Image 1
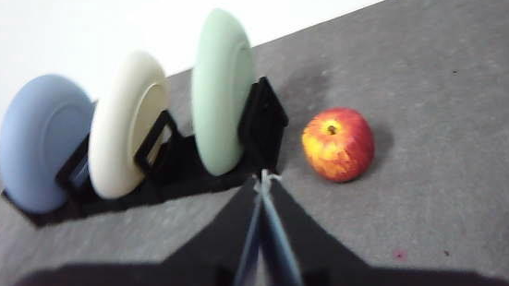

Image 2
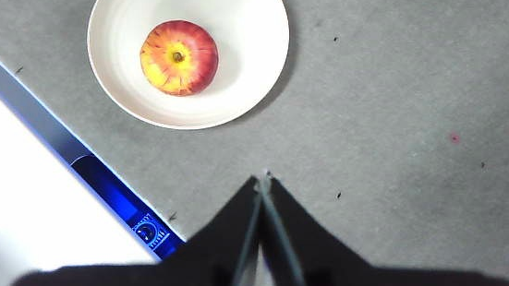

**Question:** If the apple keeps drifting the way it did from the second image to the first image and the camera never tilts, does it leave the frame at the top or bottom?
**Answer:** Bottom.

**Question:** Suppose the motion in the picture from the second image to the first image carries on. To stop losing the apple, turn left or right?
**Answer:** Right.

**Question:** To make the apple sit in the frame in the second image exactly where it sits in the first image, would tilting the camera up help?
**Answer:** Yes.

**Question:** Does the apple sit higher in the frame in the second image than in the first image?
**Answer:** Yes.

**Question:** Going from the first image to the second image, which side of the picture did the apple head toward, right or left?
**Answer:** Left.

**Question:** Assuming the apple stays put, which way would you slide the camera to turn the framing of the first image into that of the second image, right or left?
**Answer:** Right.

